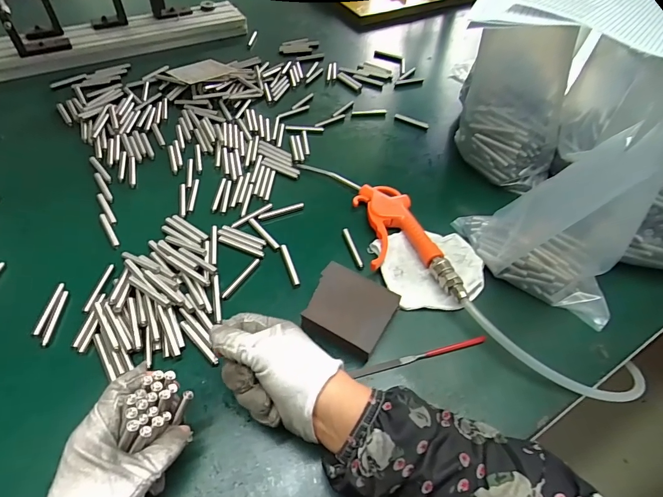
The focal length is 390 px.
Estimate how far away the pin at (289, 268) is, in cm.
43.1
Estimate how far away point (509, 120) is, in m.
0.448
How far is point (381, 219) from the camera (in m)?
0.456
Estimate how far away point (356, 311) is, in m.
0.371
